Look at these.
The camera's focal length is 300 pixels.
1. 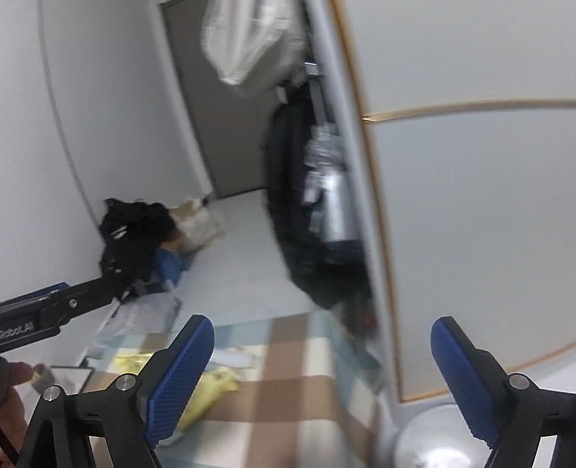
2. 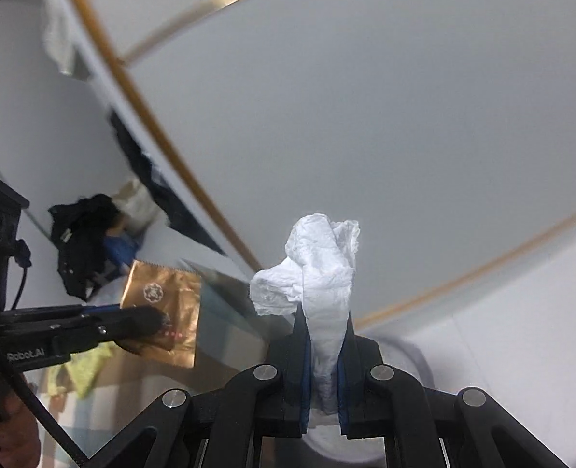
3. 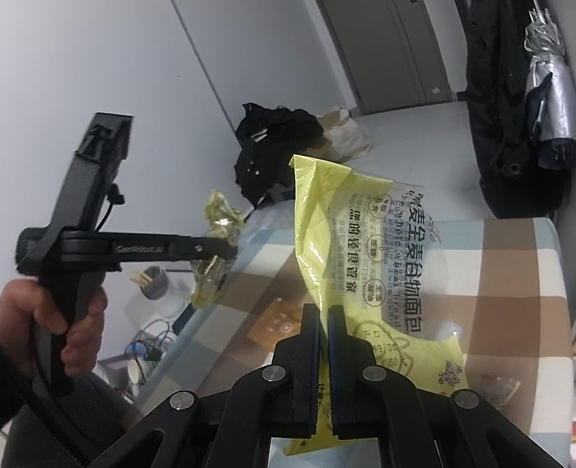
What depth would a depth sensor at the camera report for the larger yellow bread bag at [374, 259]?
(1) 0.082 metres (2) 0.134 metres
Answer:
2
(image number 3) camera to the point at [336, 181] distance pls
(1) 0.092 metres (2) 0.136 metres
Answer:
2
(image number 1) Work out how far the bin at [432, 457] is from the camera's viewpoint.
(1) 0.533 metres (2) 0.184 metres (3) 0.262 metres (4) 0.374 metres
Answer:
4
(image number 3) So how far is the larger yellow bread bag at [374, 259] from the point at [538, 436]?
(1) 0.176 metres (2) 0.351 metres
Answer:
1
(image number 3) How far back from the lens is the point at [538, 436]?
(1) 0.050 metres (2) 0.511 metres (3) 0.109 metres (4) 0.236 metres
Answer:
3
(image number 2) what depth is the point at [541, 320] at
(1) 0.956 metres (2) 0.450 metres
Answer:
2
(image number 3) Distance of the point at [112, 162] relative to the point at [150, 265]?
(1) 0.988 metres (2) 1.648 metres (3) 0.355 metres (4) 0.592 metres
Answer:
1
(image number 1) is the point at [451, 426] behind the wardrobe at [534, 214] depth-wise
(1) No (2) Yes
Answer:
2
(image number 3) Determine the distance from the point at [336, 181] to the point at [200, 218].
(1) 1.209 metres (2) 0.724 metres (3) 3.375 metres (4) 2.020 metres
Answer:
1
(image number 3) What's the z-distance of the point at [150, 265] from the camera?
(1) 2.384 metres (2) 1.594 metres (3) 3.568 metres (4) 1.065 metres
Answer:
4
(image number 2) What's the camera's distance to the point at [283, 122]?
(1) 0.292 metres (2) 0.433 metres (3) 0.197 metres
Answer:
1
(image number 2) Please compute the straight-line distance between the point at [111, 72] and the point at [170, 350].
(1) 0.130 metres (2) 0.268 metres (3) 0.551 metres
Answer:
2
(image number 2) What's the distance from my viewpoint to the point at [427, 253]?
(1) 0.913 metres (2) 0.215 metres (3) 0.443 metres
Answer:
3
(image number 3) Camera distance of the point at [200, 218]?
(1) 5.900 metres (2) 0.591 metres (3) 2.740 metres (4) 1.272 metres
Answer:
4
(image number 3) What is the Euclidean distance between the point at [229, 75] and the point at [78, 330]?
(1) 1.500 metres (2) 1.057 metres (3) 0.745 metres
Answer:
1
